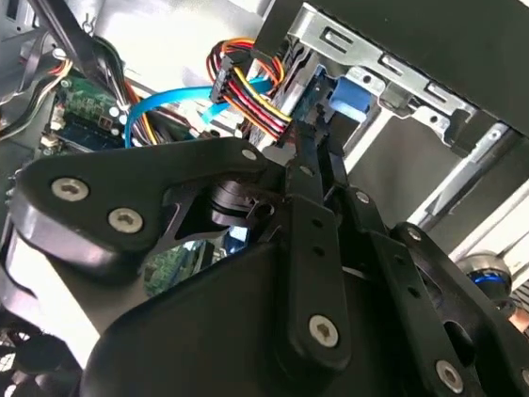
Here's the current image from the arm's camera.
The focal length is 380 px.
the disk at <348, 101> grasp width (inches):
0.7
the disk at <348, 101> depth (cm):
15.7
